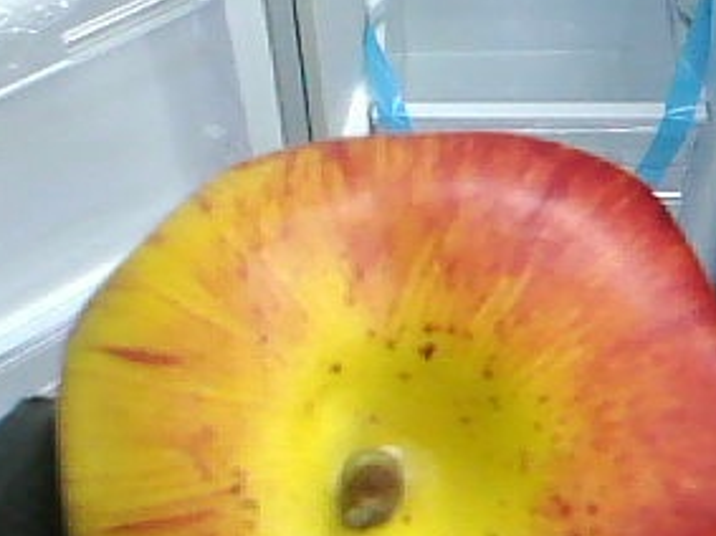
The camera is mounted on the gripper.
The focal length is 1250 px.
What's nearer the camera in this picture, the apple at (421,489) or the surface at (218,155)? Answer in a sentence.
Of the apple at (421,489) and the surface at (218,155), nearest the camera position is the apple at (421,489).
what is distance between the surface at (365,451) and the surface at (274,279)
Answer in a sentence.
As the crow flies, the surface at (365,451) to the surface at (274,279) is 1.7 cm.
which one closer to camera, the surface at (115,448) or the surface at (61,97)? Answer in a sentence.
Of the surface at (115,448) and the surface at (61,97), the camera is closer to the surface at (115,448).
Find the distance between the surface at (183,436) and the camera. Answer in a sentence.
The surface at (183,436) lies at roughly 10.3 cm from the camera.
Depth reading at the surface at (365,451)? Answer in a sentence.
The camera is separated from the surface at (365,451) by 10.7 cm.
